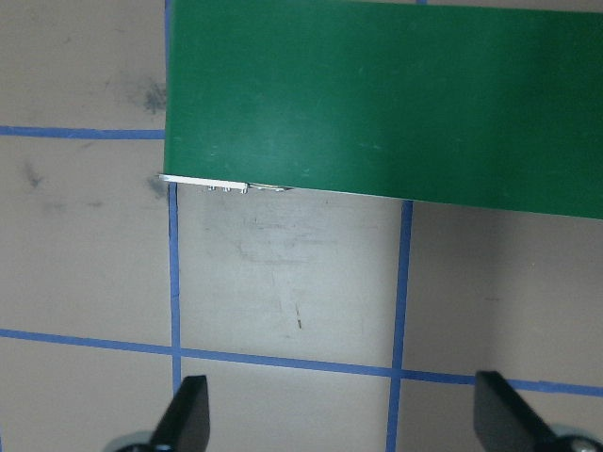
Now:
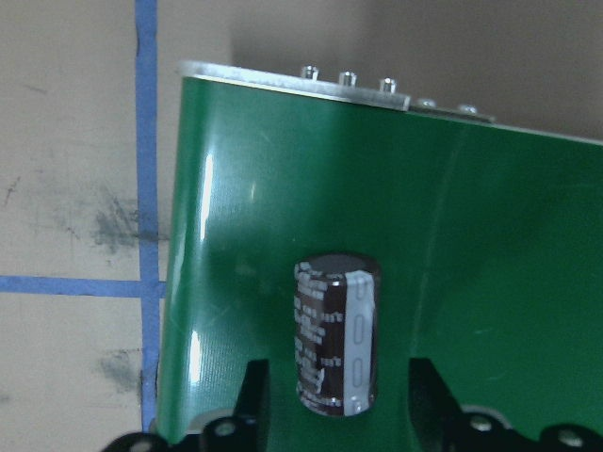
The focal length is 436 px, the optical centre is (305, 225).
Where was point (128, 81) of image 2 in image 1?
[161, 21]
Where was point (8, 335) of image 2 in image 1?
[102, 165]
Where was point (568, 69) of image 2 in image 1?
out of view
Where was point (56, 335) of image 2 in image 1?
[126, 164]
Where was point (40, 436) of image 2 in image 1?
[116, 228]
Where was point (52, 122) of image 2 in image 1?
[126, 46]
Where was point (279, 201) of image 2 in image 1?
[211, 44]
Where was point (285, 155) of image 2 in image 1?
[212, 22]
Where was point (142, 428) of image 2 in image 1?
[170, 222]
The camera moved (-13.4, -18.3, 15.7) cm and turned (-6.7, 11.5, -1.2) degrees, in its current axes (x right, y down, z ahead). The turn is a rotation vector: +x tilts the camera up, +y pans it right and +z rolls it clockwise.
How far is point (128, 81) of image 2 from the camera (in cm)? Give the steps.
In image 1: (161, 21)
Lens distortion: small
Without the rotation = (161, 21) rotated by (6.7, -11.5, 1.2) degrees = (47, -74)
Parallax in y = -74 - 81 = -155 px
Pixels from centre = -74 - 225 = -299 px
Depth = (focal length * move down - pixels from centre * move ahead) / parallax = (436 * (-18.3) - (-299) * 15.7) / (-155) = (-7978.8 - (-4694.3)) / (-155) = -3284.5 / (-155) = 21.2 cm
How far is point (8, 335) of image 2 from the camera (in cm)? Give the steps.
In image 1: (102, 165)
Lens distortion: small
Without the rotation = (102, 165) rotated by (6.7, -11.5, 1.2) degrees = (-23, 94)
Parallax in y = 94 - 335 = -241 px
Pixels from centre = 94 - 225 = -131 px
Depth = (focal length * move down - pixels from centre * move ahead) / parallax = (436 * (-18.3) - (-131) * 15.7) / (-241) = (-7978.8 - (-2056.7)) / (-241) = -5922.1 / (-241) = 24.6 cm
